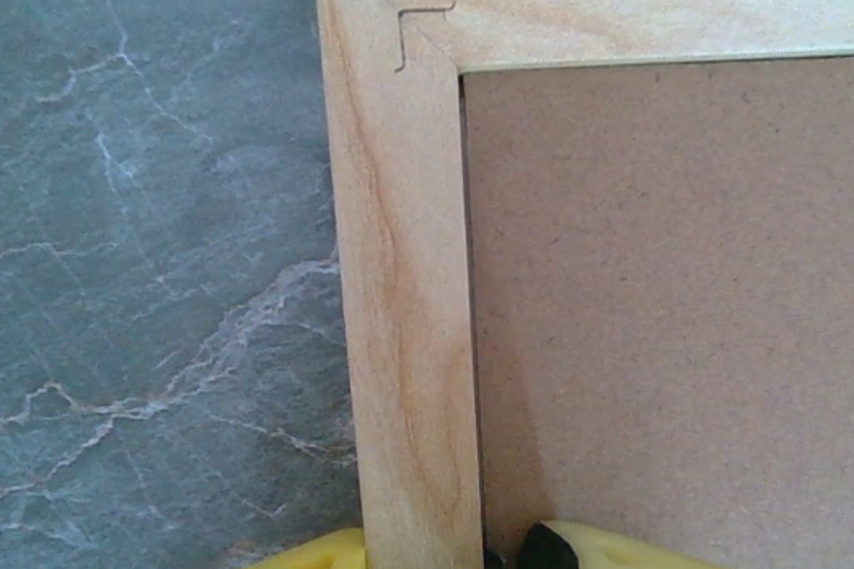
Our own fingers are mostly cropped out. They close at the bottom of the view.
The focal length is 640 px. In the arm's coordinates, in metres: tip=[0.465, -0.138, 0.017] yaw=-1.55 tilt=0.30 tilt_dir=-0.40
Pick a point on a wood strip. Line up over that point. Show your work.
Wood strip: pixel (393, 121)
Going straight down, the gripper lands at: (479, 555)
Gap right in the image ≈ -0.010 m
Gap up in the image ≈ 0.060 m
Image right, in the arm's axes = (cos(yaw), sin(yaw)) = (cos(-1.55), sin(-1.55)) = (0.021, -1.000)
Image up, in the arm's axes = (-sin(yaw), cos(yaw)) = (1.000, 0.021)
Move = gap right × image right + gap up × image up = -0.010 × (0.021, -1.000) + 0.060 × (1.000, 0.021) = (0.060, 0.011) m
Goal = tip + move = (0.465, -0.138) + (0.060, 0.011) = (0.525, -0.127) m
Distance to move = √(0.060² + 0.011²) = 0.061 m
Lined up to begin with (within 0.02 m)? 0.061 ≥ 0.02, so no
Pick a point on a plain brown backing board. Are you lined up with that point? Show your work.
Plain brown backing board: pixel (737, 260)
Going straight down, the gripper lands at: (479, 555)
Gap right in the image ≈ 0.035 m
Gap up in the image ≈ 0.043 m
Image right, in the arm's axes = (cos(yaw), sin(yaw)) = (cos(-1.55), sin(-1.55)) = (0.021, -1.000)
Image up, in the arm's axes = (-sin(yaw), cos(yaw)) = (1.000, 0.021)
Move = gap right × image right + gap up × image up = 0.035 × (0.021, -1.000) + 0.043 × (1.000, 0.021) = (0.044, -0.034) m
Goal = tip + move = (0.465, -0.138) + (0.044, -0.034) = (0.509, -0.172) m
Distance to move = √(0.044² + (-0.034)²) = 0.056 m
Lined up (within 0.02 m)? 0.056 ≥ 0.02, so no
